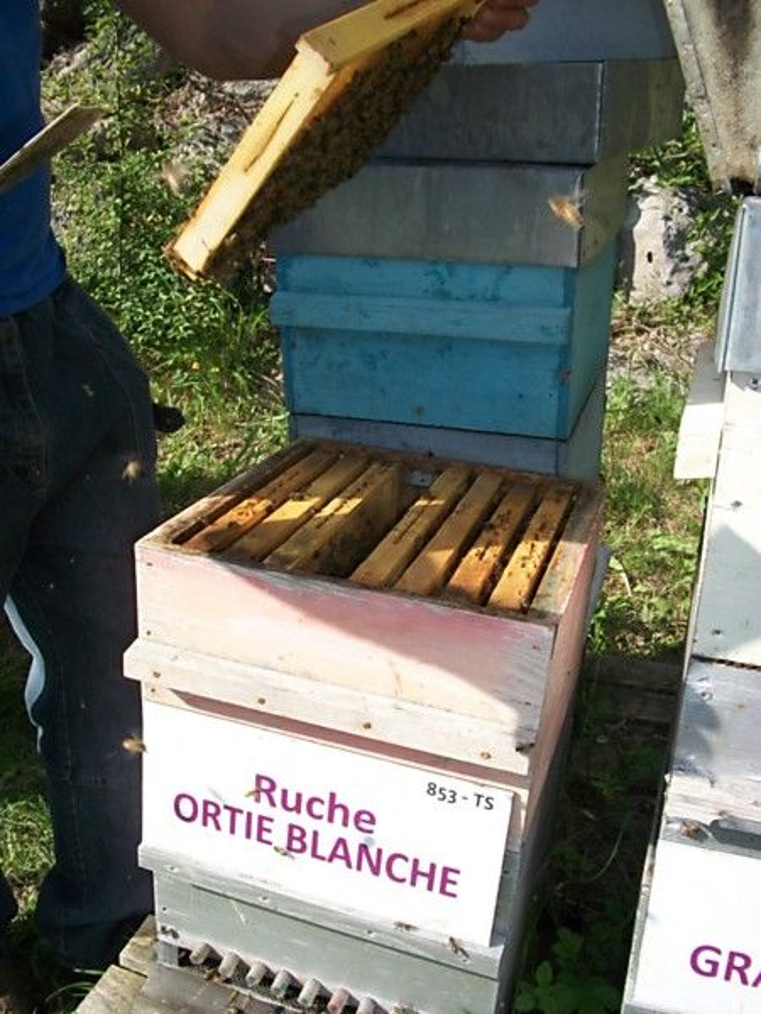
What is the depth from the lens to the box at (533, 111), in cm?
129.0
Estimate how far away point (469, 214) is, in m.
1.187
